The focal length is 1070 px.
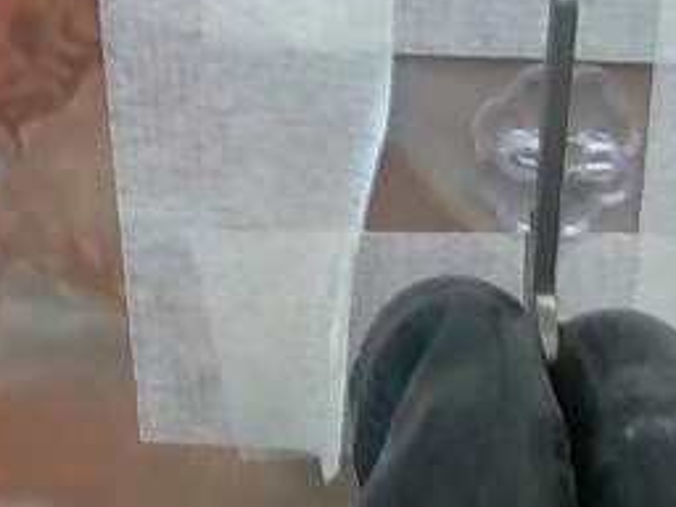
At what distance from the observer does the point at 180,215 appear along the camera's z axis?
0.139m

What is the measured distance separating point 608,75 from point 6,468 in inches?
3.78

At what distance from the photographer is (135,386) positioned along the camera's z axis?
147 millimetres

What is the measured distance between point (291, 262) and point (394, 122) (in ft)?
0.075

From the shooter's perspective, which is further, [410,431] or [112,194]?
[112,194]

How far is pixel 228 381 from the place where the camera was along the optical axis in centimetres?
14.7

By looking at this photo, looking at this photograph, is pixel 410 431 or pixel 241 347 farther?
pixel 241 347

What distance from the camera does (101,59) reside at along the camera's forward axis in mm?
132

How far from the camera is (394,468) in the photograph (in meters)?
0.066

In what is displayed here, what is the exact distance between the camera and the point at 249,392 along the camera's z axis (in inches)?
5.84

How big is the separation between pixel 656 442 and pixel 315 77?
79mm

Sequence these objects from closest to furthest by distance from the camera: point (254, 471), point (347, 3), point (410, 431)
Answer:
point (410, 431)
point (347, 3)
point (254, 471)

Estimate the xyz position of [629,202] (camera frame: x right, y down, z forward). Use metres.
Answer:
(0.040, -0.007, 0.143)

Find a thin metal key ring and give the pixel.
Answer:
(550, 143)

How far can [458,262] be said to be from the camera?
0.144m

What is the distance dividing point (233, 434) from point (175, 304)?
0.068 ft

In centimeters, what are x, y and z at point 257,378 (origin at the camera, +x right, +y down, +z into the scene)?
(-1.1, 1.7, 14.8)

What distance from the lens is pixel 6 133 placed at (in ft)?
0.441
